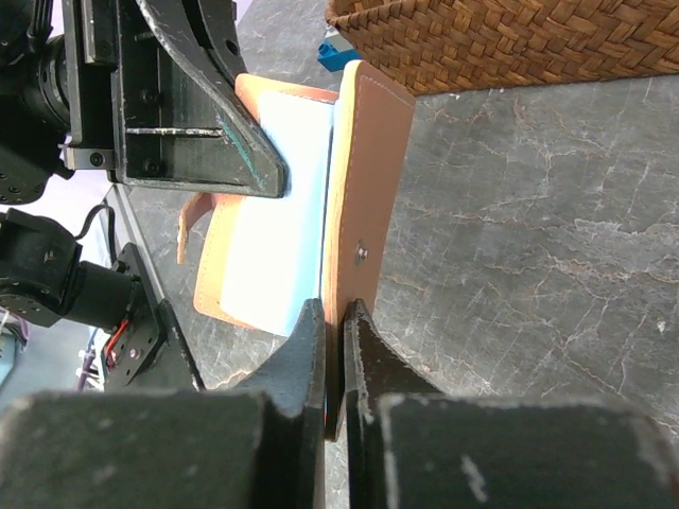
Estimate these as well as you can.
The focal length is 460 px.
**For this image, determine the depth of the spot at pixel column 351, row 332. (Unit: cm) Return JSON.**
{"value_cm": 11.2}

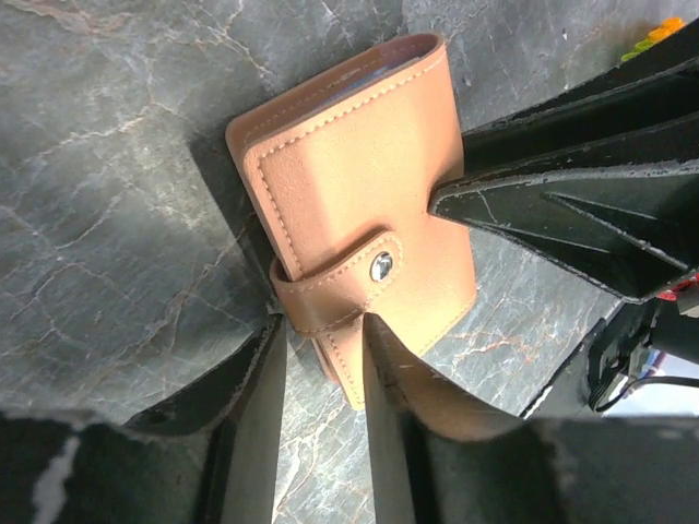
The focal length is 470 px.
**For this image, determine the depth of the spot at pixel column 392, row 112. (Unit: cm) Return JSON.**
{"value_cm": 13.0}

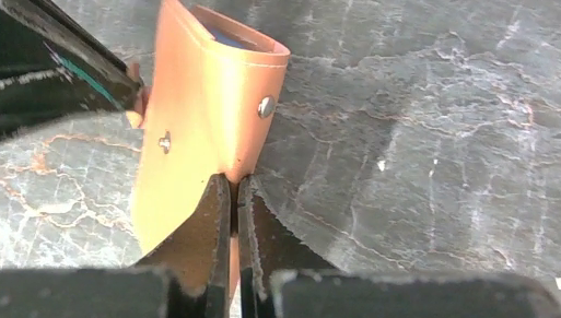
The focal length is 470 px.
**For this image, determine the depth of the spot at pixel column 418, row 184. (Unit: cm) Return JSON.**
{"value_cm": 18.9}

